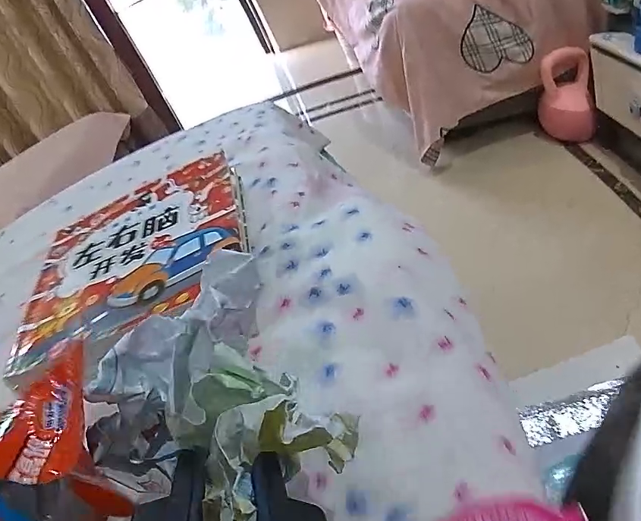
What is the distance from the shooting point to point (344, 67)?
7.761 ft

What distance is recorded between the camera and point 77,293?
268 millimetres

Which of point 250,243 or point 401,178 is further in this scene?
point 401,178

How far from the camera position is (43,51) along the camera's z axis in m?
1.708

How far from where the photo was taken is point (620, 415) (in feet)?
0.490

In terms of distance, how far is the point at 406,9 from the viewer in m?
1.065

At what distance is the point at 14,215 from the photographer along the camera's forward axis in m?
1.163

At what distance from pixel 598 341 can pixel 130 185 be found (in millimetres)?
758

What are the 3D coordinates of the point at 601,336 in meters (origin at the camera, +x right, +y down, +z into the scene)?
(0.506, 0.105, 0.713)

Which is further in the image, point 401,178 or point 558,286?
point 401,178

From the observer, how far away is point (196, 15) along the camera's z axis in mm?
3077

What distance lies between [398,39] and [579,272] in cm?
71.1

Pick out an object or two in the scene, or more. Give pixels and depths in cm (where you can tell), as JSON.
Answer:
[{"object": "white bin", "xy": [630, 506]}, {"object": "crumpled wrapper", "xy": [221, 383]}, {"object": "picture book", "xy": [136, 269], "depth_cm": 26.7}]

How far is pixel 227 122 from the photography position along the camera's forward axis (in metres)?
0.502

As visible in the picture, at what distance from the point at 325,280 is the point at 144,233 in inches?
5.32

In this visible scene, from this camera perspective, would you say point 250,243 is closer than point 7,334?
Yes

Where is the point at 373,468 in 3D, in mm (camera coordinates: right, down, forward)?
(21, 73, 156)

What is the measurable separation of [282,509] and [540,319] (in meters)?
0.815
